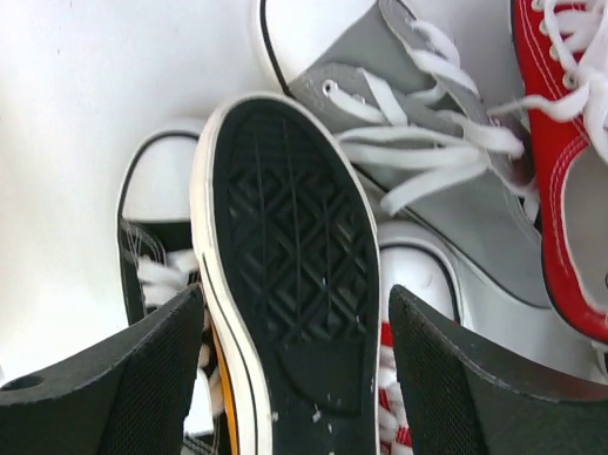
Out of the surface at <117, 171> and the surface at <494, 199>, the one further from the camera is the surface at <117, 171>.
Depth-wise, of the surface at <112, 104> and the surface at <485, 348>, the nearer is the surface at <485, 348>.
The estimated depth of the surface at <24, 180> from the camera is 294 millimetres.
